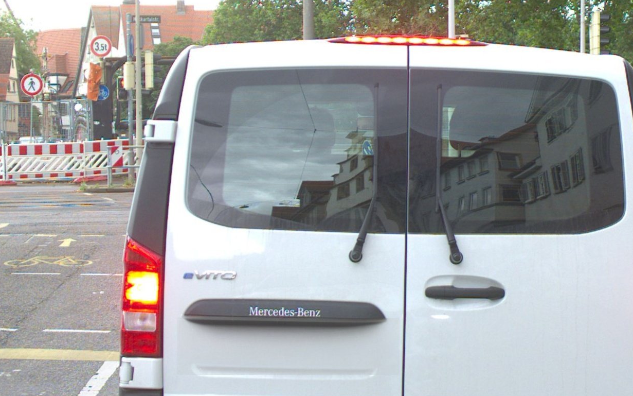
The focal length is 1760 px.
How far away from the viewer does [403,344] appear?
17.9 ft

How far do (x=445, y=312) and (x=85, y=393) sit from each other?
5.53 meters

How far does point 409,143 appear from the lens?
17.8 feet

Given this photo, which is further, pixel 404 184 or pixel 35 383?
pixel 35 383

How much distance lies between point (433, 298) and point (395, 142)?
0.49 metres

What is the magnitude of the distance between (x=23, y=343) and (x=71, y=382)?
74.0 inches

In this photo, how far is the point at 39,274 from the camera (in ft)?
60.0

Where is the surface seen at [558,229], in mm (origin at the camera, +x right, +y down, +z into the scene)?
(756, 97, 5485)

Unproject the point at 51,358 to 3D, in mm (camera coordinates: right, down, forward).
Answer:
(-1797, 1078, 12040)

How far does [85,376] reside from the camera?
37.1 ft

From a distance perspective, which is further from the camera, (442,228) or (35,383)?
(35,383)

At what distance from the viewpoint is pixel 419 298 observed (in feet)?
17.8

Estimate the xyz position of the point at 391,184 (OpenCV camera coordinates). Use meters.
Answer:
(0.23, -0.04, 5.43)

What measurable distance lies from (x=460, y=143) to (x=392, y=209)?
11.6 inches

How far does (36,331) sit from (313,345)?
8.31 metres

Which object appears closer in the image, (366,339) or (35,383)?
(366,339)

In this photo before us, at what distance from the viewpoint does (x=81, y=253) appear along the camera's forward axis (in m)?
20.8

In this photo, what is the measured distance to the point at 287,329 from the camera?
544 cm

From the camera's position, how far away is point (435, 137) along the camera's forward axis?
17.9ft

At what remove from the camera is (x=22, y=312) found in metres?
14.7

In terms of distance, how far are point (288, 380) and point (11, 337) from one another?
792 centimetres
